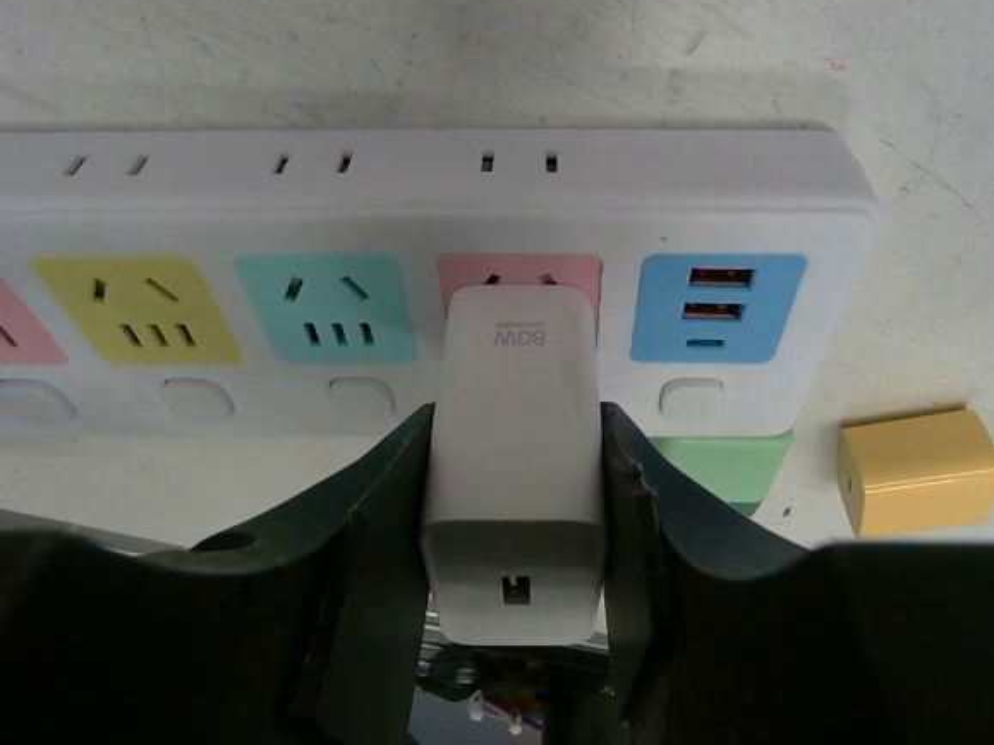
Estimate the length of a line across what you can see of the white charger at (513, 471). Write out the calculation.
Physical span ≈ 7.2 cm
Edge pixels: (513, 285), (513, 644)
Span in pixels = 644 - 285 = 359 px
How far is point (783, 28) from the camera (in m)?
0.131
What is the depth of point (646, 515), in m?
0.086
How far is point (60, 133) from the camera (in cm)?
14.6
